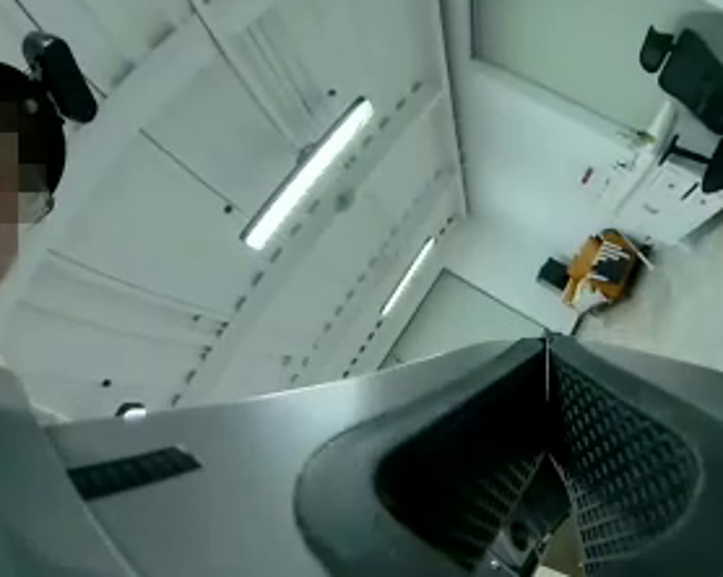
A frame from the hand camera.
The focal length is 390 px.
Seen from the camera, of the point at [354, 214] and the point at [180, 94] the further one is the point at [354, 214].
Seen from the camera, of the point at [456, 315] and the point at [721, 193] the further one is the point at [456, 315].
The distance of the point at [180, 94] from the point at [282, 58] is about 2.1 ft.
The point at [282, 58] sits 7.1 ft from the camera.
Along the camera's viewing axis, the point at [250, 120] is 7.6 ft out.
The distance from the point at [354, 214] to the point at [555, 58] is 7.9 ft.
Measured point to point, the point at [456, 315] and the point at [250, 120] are 16.3 ft apart.
